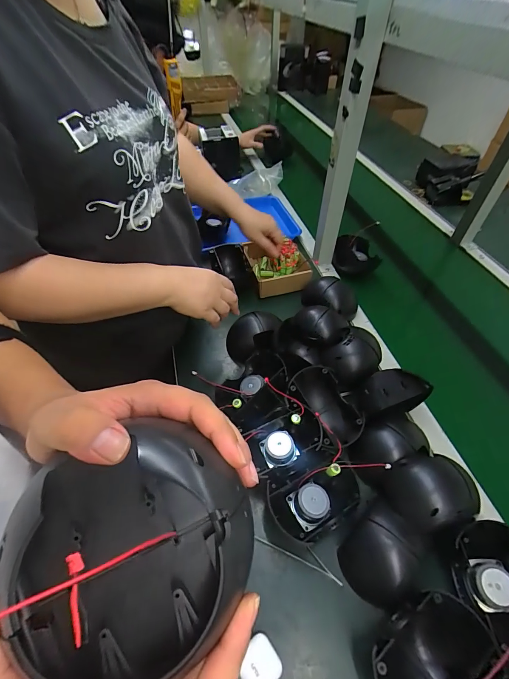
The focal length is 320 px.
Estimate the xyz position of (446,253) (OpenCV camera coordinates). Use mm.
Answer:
(541, -244, 889)

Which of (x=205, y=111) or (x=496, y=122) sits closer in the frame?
(x=205, y=111)

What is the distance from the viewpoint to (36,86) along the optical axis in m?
0.30

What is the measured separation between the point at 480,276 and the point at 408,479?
0.69 m

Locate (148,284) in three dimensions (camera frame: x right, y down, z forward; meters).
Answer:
(-0.150, -0.078, 0.445)

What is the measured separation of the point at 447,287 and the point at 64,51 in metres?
0.96

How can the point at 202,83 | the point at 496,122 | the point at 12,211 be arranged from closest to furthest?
the point at 12,211
the point at 202,83
the point at 496,122

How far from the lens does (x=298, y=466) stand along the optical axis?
47.8cm

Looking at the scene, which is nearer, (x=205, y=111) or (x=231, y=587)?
(x=231, y=587)

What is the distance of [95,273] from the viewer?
0.40m

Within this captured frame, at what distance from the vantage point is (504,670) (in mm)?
312

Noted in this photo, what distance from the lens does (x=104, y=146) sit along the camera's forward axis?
36.0 centimetres

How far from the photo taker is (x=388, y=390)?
0.52 metres

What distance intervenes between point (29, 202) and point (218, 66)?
1.46 metres

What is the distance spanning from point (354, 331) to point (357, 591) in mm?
387

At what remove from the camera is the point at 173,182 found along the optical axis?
1.657ft

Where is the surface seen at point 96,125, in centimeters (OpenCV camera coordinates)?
(-17.4, -23.4, 34.6)

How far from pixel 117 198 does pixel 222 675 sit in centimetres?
44.1

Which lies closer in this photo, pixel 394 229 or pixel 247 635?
pixel 247 635

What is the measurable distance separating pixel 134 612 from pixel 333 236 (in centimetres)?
77.5

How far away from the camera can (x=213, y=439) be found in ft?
0.64

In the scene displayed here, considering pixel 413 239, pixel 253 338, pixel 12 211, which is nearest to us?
pixel 12 211

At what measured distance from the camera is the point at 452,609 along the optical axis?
0.35m
